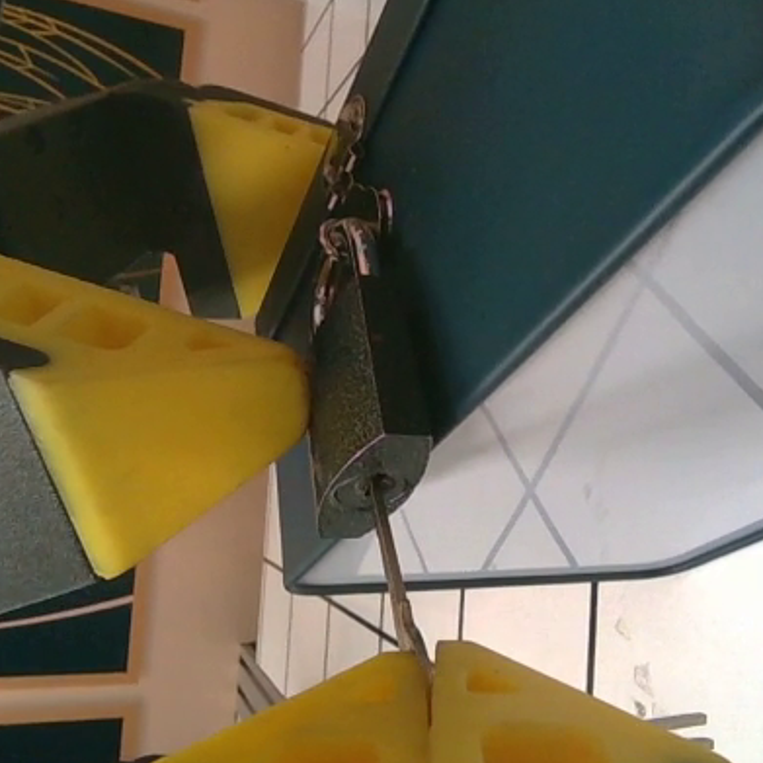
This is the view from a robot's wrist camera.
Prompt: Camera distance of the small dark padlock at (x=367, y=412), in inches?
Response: Measured from the camera, the small dark padlock at (x=367, y=412) is 4 inches away.

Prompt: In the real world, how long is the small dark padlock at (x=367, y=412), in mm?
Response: Lengthwise, the small dark padlock at (x=367, y=412) comes in at around 46 millimeters.

